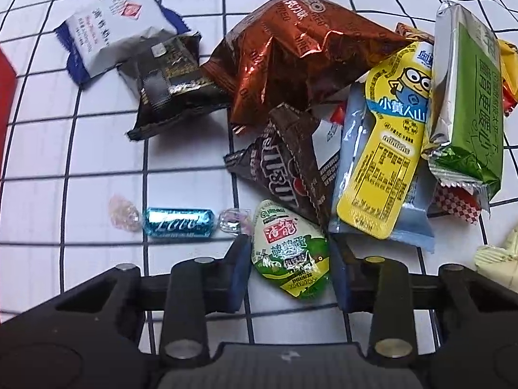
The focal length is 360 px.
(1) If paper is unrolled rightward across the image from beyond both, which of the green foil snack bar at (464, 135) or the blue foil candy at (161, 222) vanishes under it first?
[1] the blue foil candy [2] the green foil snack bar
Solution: [1] the blue foil candy
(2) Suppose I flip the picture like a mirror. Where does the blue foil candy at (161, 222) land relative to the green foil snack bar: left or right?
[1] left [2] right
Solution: [2] right
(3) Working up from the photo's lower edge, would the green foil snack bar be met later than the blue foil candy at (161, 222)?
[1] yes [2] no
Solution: [1] yes
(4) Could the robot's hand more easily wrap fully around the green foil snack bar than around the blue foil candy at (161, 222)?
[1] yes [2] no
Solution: [2] no
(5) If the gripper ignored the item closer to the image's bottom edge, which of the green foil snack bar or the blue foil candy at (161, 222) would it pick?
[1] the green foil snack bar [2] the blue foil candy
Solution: [1] the green foil snack bar
